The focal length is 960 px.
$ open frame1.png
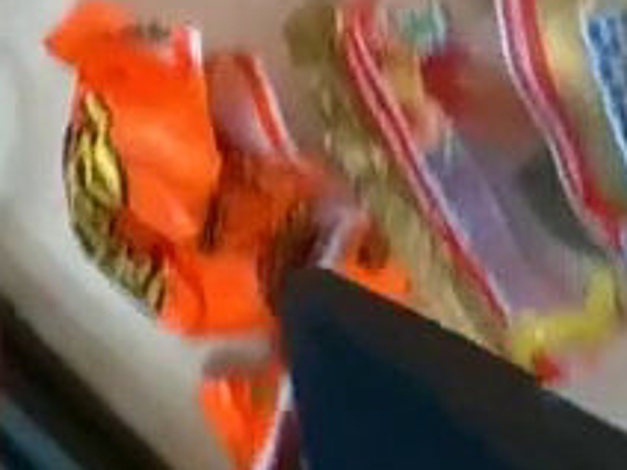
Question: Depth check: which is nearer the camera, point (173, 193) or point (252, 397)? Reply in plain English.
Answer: Between point (173, 193) and point (252, 397), the one more in the foreground is point (173, 193).

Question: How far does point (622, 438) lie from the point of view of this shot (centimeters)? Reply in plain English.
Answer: Along the camera's viewing axis, point (622, 438) is 7.6 centimeters out.

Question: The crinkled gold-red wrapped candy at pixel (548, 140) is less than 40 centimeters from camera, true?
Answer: Yep

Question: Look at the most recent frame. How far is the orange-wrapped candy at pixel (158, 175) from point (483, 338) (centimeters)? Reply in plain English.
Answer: The actual distance between the orange-wrapped candy at pixel (158, 175) and point (483, 338) is close to 6.2 centimeters.

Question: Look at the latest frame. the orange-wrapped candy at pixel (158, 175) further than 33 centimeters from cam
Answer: Nope

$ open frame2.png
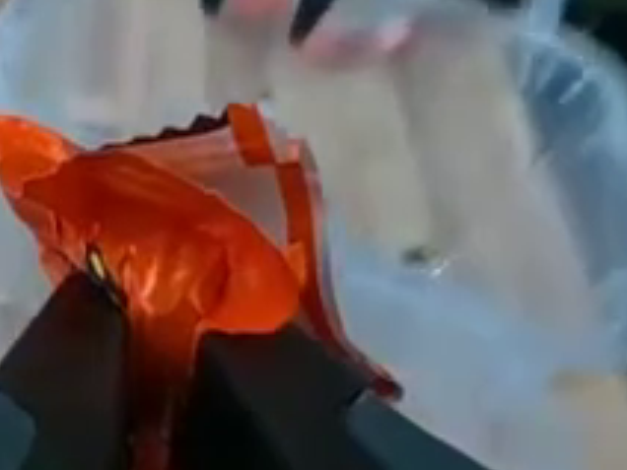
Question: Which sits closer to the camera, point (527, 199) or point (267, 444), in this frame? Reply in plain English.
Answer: Comparing point (527, 199) and point (267, 444), the smaller distance from the camera belongs to point (267, 444).

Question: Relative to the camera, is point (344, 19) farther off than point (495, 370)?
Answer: Yep

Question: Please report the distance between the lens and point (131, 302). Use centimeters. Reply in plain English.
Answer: The picture puts point (131, 302) at a depth of 9.1 centimeters.

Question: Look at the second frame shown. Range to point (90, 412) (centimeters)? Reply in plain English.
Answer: The camera is separated from point (90, 412) by 7.0 centimeters.

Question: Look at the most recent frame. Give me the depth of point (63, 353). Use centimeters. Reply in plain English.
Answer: Relative to the camera, point (63, 353) sits at a depth of 7.9 centimeters.

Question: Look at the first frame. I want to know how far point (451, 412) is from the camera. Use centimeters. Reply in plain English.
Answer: From where the picture was taken, point (451, 412) is about 7.7 centimeters away.

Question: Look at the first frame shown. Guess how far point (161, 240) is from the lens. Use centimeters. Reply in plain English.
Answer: The distance between the lens and point (161, 240) is 15.2 centimeters.

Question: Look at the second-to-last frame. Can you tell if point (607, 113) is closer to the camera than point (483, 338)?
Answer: Yep

